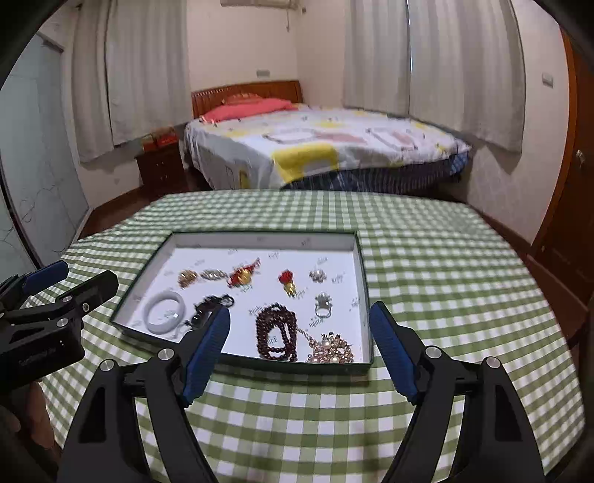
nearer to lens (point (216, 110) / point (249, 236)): Point (249, 236)
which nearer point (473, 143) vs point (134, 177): Point (473, 143)
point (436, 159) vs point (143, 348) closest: Point (143, 348)
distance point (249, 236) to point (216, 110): 212.9 centimetres
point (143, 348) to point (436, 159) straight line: 132.5 centimetres
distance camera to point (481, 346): 19.7 centimetres
